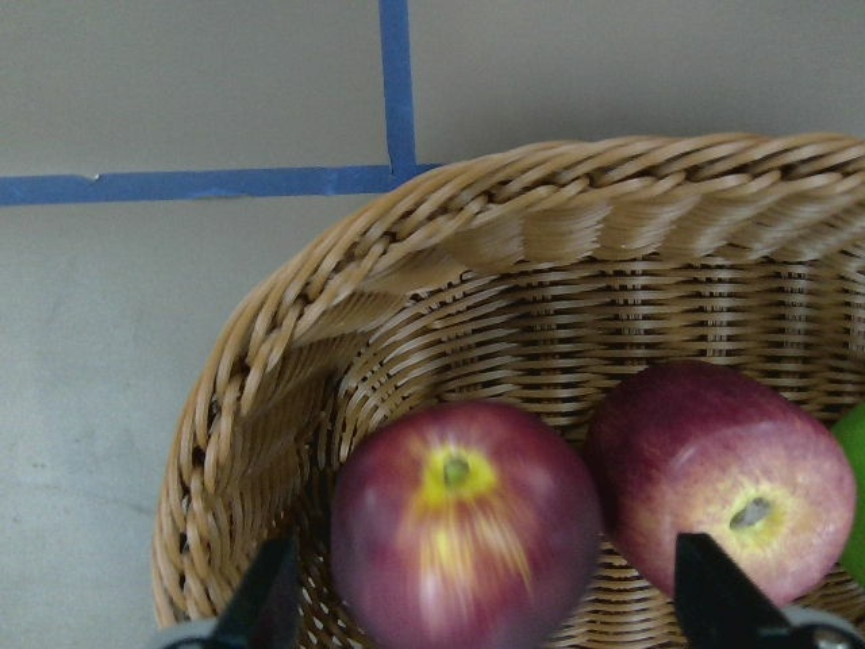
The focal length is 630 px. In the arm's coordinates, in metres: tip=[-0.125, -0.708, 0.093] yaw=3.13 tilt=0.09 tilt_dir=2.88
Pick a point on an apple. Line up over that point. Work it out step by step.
Apple: at (466, 507)
Where the gripper would land: (479, 544)
Error right in the image: about -0.003 m
Error up in the image: about 0.008 m
Image right, in the arm's axes = (cos(yaw), sin(yaw)) = (cos(3.13), sin(3.13)) = (-1.000, 0.012)
Image up, in the arm's axes = (-sin(yaw), cos(yaw)) = (-0.012, -1.000)
Move = error right * image right + error up * image up = -0.003 * (-1.000, 0.012) + 0.008 * (-0.012, -1.000) = (0.003, -0.008) m
Goal = tip + move = (-0.125, -0.708) + (0.003, -0.008) = (-0.122, -0.716) m
Distance to move = sqrt(0.003^2 + (-0.008)^2) = 0.009 m
Lined up already (within 0.02 m)? 0.009 < 0.02, so yes
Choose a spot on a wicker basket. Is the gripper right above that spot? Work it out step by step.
Wicker basket: at (523, 276)
Where the gripper would land: (479, 544)
Error right in the image: about 0.027 m
Error up in the image: about 0.064 m
Image right, in the arm's axes = (cos(yaw), sin(yaw)) = (cos(3.13), sin(3.13)) = (-1.000, 0.012)
Image up, in the arm's axes = (-sin(yaw), cos(yaw)) = (-0.012, -1.000)
Move = error right * image right + error up * image up = 0.027 * (-1.000, 0.012) + 0.064 * (-0.012, -1.000) = (-0.028, -0.064) m
Goal = tip + move = (-0.125, -0.708) + (-0.028, -0.064) = (-0.153, -0.772) m
Distance to move = sqrt((-0.028)^2 + (-0.064)^2) = 0.070 m
Lined up (within 0.02 m)? 0.070 >= 0.02, so no
